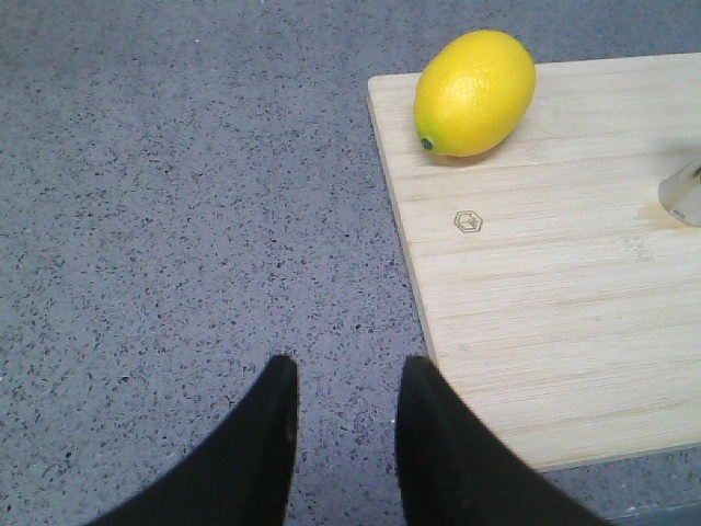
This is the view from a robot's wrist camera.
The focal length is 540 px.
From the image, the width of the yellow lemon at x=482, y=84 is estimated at 8.3cm.
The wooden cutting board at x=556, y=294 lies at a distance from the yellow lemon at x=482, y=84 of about 12.7cm.
